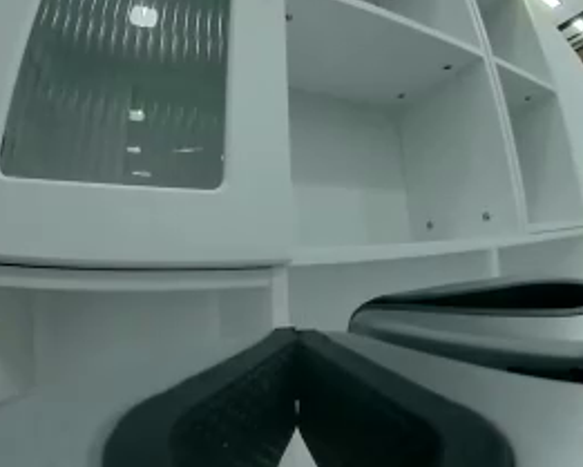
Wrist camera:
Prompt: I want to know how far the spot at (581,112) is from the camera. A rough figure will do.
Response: 49 inches

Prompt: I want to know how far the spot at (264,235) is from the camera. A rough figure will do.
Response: 11 inches

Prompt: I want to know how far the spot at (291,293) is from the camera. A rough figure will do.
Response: 22 inches

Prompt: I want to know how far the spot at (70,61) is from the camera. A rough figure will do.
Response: 9 inches

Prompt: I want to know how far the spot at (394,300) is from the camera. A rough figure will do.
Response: 5 inches

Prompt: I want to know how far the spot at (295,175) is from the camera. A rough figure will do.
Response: 23 inches

